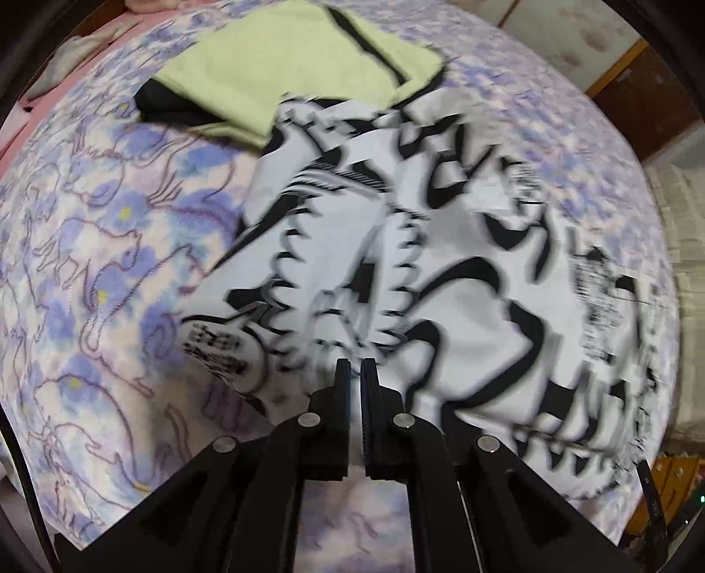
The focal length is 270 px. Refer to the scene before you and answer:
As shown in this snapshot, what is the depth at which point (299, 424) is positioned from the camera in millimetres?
74

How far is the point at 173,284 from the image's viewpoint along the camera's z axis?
15.2 centimetres

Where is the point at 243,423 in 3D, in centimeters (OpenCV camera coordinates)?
(-6.5, 7.6, 14.3)

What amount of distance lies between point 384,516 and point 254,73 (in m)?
0.375

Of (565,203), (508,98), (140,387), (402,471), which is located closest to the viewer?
(402,471)

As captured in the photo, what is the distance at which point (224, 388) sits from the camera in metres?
0.145

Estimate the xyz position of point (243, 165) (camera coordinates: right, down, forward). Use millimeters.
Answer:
(-83, -103, 180)

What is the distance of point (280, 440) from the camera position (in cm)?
6.7

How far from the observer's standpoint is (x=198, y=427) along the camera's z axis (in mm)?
136

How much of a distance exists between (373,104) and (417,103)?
0.052m

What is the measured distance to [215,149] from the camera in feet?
0.588

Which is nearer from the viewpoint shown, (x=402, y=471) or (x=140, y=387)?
(x=402, y=471)

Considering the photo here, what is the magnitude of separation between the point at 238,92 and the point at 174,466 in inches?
11.26

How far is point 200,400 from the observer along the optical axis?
0.140m

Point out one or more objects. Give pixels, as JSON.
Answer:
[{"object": "bed", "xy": [88, 247]}, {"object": "white black-printed garment", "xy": [441, 265]}, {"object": "folded pale green garment", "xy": [282, 66]}]

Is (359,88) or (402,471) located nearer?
(402,471)

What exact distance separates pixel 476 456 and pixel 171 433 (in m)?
0.170

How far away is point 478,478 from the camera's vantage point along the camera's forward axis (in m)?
0.054
